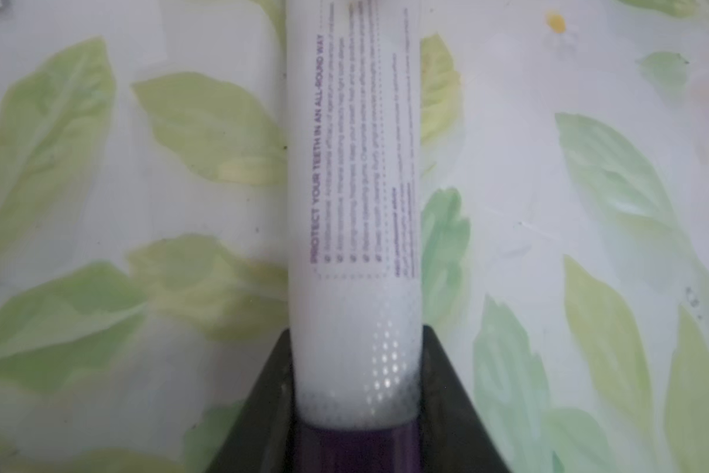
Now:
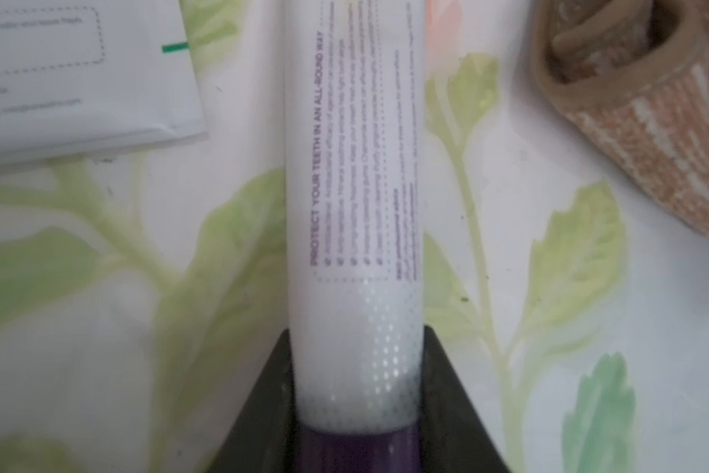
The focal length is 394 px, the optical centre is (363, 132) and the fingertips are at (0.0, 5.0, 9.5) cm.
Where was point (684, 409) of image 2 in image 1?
[522, 234]
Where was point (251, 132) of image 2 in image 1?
[59, 11]
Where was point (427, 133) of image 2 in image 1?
[247, 2]
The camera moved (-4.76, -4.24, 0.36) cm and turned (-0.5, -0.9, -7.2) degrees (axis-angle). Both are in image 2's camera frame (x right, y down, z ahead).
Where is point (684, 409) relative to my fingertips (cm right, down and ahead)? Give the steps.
In image 1: (522, 234)
Lens distortion: small
With the camera's turn undone = (522, 234) rotated by (0.5, 0.9, 7.2) degrees = (515, 251)
Parallax in x = 515 - 684 = -169 px
Pixels from centre = 515 - 363 = 152 px
Depth = (focal length * move right - pixels from centre * move ahead) / parallax = (394 * (-4.76) - 152 * 0.36) / (-169) = (-1875.44 - 54.72) / (-169) = -1930.16 / (-169) = 11.4 cm
Right of the camera: about 9.3 cm
Down from the camera: about 7.5 cm
Offset = (right, down, depth) - fingertips = (9.3, 7.5, 11.4) - (0.0, 5.0, 9.5) = (9.3, 2.5, 1.9) cm
Is that point where the fingertips would close? no
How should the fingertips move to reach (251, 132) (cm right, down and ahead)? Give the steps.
In image 1: (59, 11)
Lens distortion: small
With the camera's turn undone = (59, 11) rotated by (0.5, 0.9, 7.2) degrees = (85, -28)
Parallax in x = 85 - 251 = -166 px
Pixels from centre = 85 - 363 = -278 px
Depth = (focal length * move right - pixels from centre * move ahead) / parallax = (394 * (-4.76) - (-278) * 0.36) / (-166) = (-1875.44 - (-100.08)) / (-166) = -1775.36 / (-166) = 10.7 cm
Right of the camera = (x - centre x) * depth / focal length = (251 - 363) * 10.7 / 394 = -3.0 cm
Down from the camera = (y - centre y) * depth / focal length = (132 - 132) * 10.7 / 394 = 0.0 cm
Offset = (right, down, depth) - fingertips = (-3.0, 0.0, 10.7) - (0.0, 5.0, 9.5) = (-3.0, -5.0, 1.2) cm
Is that point where the fingertips would close? no
